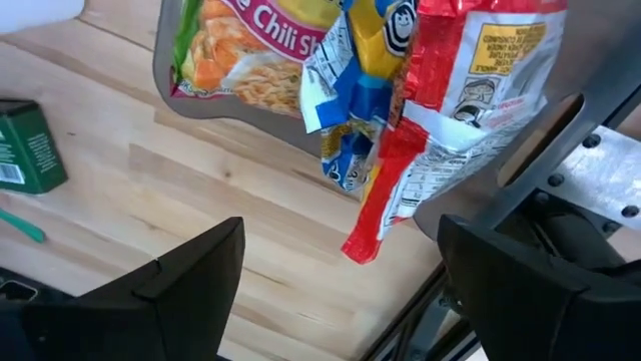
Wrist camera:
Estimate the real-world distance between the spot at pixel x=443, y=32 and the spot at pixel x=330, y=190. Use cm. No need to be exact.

19

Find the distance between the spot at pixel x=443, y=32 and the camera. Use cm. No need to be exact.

9

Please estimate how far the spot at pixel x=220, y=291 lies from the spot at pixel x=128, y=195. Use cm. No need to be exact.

29

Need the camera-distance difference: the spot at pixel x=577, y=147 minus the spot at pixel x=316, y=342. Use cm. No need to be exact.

-17

